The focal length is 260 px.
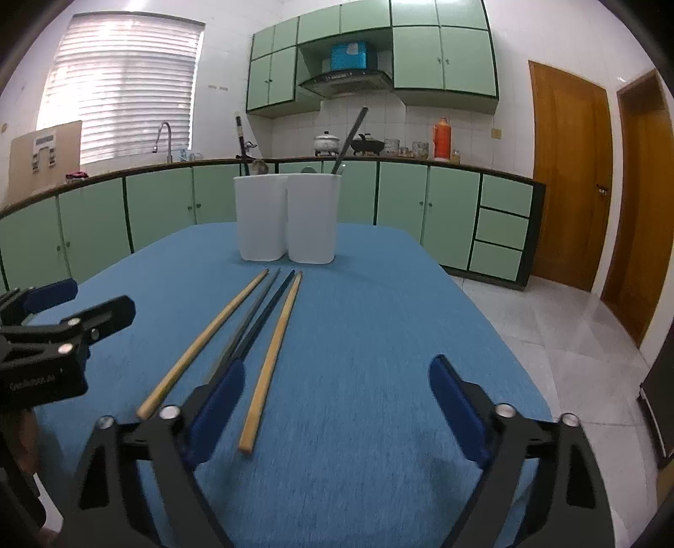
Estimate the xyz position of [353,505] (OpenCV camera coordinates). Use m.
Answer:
(0.007, 0.097, 0.084)

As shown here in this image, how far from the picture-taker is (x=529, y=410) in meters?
0.12

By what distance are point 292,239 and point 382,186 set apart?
1.60 metres

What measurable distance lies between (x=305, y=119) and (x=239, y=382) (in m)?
2.94

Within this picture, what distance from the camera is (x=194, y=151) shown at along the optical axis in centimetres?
181.1

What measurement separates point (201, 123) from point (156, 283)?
90.88 inches

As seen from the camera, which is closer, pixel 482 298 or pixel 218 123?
pixel 482 298

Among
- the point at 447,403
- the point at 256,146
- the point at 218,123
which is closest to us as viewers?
the point at 447,403

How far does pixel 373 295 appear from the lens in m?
0.28

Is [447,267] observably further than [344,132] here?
No

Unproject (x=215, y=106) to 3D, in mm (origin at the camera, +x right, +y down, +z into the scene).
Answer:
(-1152, -1708, 1804)

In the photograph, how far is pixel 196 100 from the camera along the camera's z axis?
5.285ft

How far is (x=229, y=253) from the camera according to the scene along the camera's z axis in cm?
39.9

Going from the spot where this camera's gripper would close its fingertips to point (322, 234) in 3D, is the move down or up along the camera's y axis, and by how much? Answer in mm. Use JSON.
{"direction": "up", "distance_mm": 107}

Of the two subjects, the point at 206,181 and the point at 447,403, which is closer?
the point at 447,403

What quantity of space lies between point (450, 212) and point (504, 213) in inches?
14.98

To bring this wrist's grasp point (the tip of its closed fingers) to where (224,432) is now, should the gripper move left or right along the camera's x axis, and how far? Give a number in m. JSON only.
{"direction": "left", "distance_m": 0.063}

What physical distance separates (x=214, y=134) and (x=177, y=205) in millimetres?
1086

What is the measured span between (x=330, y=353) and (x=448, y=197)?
5.588ft

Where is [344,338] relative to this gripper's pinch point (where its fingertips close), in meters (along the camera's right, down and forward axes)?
(0.005, 0.004, 0.073)

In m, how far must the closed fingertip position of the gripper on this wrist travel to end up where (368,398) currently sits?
0.04

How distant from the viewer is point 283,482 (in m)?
0.09

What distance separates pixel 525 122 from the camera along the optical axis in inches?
55.94

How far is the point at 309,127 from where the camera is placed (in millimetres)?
2377

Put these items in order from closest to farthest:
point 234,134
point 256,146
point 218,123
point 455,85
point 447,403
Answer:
point 447,403, point 455,85, point 218,123, point 234,134, point 256,146

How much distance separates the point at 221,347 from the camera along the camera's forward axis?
183mm

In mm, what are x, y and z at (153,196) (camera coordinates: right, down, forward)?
(-1097, -540, 1190)
